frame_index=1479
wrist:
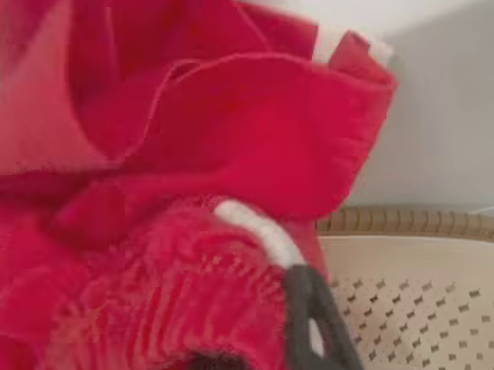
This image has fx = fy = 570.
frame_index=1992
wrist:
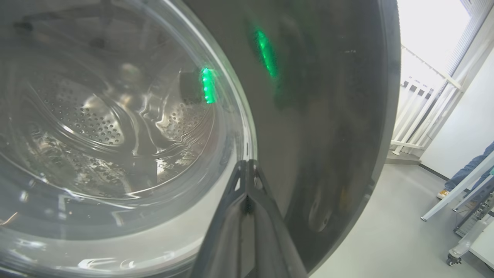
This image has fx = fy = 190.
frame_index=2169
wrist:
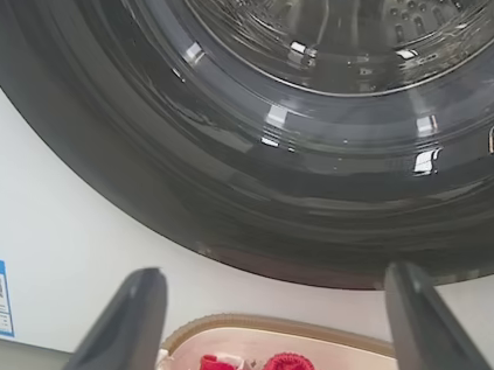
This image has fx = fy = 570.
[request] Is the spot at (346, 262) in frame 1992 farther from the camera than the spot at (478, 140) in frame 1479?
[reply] Yep.
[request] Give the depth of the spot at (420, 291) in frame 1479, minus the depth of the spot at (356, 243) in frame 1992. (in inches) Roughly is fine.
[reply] -22 inches.
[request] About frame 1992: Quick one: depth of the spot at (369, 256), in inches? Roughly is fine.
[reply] 30 inches.
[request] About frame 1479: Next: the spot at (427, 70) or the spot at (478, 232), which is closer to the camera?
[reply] The spot at (427, 70).
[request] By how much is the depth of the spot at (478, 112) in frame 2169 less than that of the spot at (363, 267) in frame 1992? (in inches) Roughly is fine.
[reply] 14 inches.
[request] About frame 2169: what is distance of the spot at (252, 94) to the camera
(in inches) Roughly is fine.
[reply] 16 inches.
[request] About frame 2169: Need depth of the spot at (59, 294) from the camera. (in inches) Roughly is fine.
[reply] 20 inches.
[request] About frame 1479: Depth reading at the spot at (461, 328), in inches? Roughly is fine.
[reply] 11 inches.
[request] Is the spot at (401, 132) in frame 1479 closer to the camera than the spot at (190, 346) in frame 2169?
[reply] Yep.
